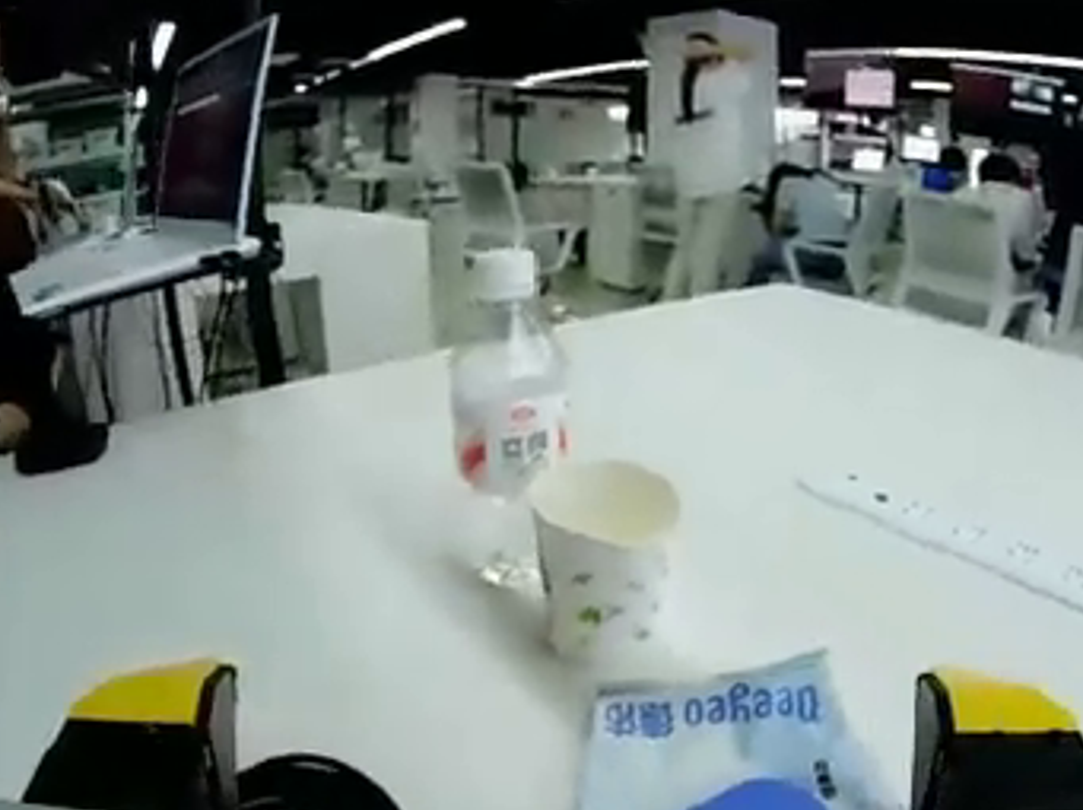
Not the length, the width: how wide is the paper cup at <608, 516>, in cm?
Roughly 5.5 cm

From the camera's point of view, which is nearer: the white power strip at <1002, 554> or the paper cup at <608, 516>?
The paper cup

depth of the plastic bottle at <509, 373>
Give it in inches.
Roughly 12.6 in

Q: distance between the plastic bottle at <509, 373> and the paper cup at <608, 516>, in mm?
Roughly 83 mm

